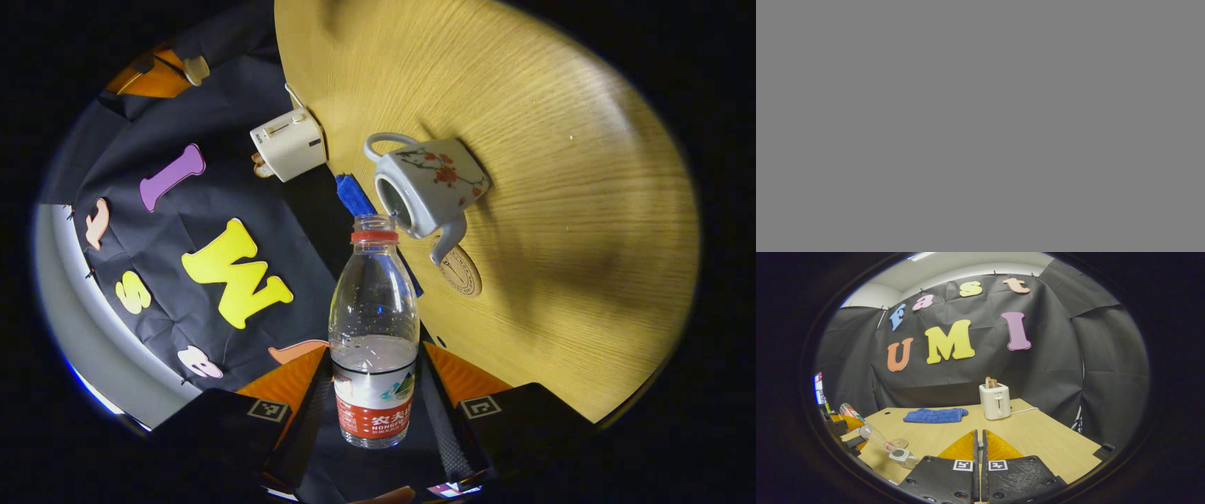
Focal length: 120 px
Q: With the white toaster at column 994, row 401 as zero, what's the depth of the folded blue cloth at column 935, row 415?
A: 11.1 centimetres
Q: Find the distance between the wooden table at column 1043, row 440 and the camera.
A: 28.8 centimetres
Q: What depth does the camera see the coaster at column 900, row 443 at?
A: 33.2 centimetres
Q: depth check: point column 1043, row 415 vs point column 956, row 360, which is farther
A: point column 956, row 360
